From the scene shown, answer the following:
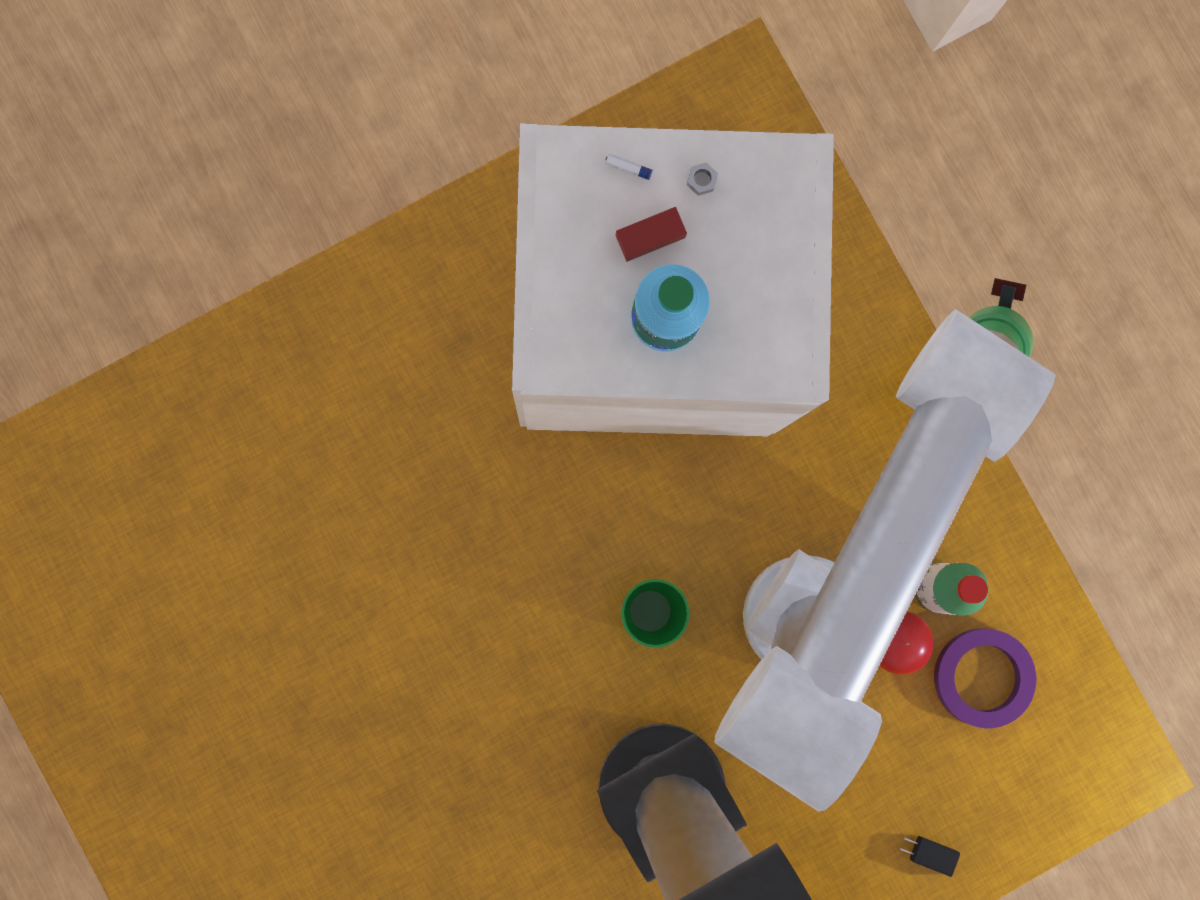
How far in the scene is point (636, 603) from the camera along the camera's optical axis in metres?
2.015

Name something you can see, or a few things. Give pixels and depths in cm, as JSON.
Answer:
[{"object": "block", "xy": [651, 234], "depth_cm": 161.7}, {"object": "battery", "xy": [629, 166], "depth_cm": 163.4}]

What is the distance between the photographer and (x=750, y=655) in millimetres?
2018

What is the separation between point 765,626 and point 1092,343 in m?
1.166

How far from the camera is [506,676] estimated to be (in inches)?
79.11

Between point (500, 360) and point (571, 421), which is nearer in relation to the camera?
point (571, 421)

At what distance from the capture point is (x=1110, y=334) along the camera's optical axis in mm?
2810

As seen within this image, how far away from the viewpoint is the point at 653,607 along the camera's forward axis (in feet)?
6.612

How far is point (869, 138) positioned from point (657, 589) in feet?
3.690

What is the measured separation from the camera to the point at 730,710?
165.3 cm

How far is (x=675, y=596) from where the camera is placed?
1.952 meters

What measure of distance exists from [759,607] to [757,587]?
0.198 feet

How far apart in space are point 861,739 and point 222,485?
831 millimetres

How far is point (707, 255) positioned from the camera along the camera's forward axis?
164.1cm

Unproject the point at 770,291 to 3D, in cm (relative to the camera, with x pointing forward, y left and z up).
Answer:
(164.0, -16.0, 14.9)

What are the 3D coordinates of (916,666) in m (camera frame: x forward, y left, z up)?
(1.968, -0.356, -0.244)

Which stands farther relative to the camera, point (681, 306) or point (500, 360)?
point (500, 360)
